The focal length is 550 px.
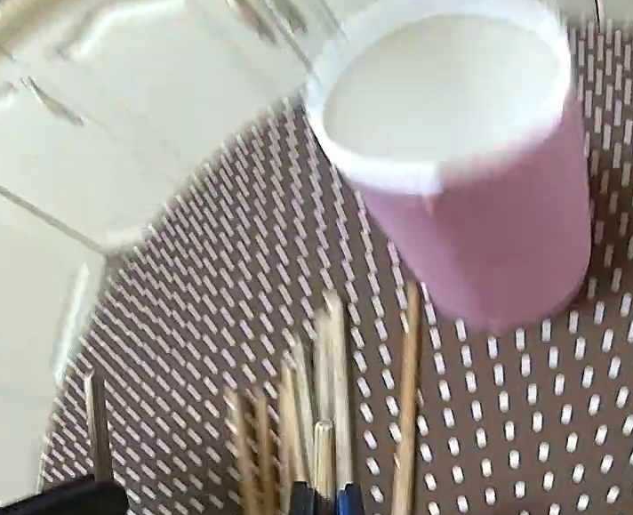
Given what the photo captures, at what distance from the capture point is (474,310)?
0.684 feet

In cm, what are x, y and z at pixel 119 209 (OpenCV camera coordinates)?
(-44.4, -12.1, 119.5)

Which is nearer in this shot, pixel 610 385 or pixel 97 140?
pixel 610 385

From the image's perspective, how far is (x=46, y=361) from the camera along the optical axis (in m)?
1.182

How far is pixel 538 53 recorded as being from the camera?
0.498ft

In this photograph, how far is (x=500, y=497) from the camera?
0.190 meters

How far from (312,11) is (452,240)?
0.602 m

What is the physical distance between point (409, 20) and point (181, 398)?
219 millimetres

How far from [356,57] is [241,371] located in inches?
6.57

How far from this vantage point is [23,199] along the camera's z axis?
3.803ft

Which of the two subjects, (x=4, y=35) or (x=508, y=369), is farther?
(x=4, y=35)

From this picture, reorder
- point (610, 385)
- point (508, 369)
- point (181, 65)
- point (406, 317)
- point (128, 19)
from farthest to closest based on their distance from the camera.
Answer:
point (181, 65) > point (128, 19) > point (406, 317) > point (508, 369) > point (610, 385)

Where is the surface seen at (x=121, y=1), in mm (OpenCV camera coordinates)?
(-259, -360, 659)

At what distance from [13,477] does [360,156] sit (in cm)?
122.4

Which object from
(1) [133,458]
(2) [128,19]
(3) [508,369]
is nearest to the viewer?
(3) [508,369]

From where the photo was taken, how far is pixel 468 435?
20.8 cm

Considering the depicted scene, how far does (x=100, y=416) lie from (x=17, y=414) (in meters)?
0.977

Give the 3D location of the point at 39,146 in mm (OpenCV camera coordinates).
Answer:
(-536, -239, 971)

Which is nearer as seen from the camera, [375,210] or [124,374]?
[375,210]

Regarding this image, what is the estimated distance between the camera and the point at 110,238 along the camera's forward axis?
1.337 meters

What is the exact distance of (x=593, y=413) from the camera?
0.625ft

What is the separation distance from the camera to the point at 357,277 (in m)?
0.267

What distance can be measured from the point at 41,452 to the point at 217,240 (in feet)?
3.548
